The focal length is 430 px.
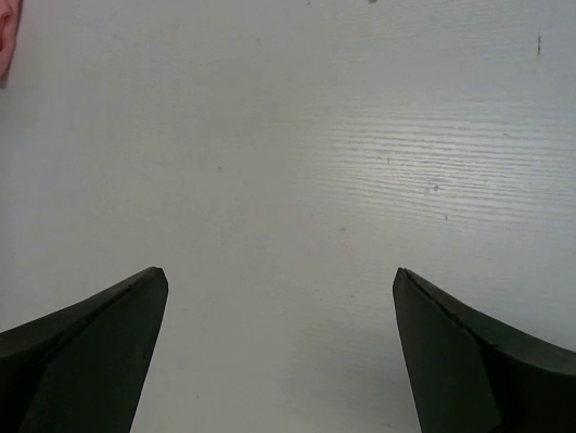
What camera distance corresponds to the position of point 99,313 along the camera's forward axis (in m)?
0.100

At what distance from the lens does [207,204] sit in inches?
15.33

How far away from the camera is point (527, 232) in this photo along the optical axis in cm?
27.5

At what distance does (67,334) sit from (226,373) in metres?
0.305

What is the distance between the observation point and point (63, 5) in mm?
494

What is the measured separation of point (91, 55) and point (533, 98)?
43.2 cm

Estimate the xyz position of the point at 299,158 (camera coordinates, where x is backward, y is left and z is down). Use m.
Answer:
(-0.352, -0.010, -0.047)

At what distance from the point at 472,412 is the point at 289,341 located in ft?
0.892

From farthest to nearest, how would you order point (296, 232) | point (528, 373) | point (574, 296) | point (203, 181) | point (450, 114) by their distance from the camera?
point (203, 181), point (296, 232), point (450, 114), point (574, 296), point (528, 373)

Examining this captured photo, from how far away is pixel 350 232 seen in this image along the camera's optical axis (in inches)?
12.94

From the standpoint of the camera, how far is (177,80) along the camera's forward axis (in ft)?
1.359

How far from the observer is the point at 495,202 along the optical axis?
28.5 centimetres

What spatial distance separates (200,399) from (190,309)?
0.082m

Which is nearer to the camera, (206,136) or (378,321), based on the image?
(378,321)

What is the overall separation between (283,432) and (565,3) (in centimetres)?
37.3

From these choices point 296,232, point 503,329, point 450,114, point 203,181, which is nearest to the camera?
point 503,329

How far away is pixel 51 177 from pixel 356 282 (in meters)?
0.372

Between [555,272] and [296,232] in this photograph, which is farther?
[296,232]

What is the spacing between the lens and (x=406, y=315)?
0.440 ft

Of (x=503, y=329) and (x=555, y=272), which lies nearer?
(x=503, y=329)

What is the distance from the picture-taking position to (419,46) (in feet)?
1.034

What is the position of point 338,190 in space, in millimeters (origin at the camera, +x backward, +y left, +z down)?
(-335, -40, -20)

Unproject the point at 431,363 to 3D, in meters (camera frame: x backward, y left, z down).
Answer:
(-0.109, -0.038, 0.038)
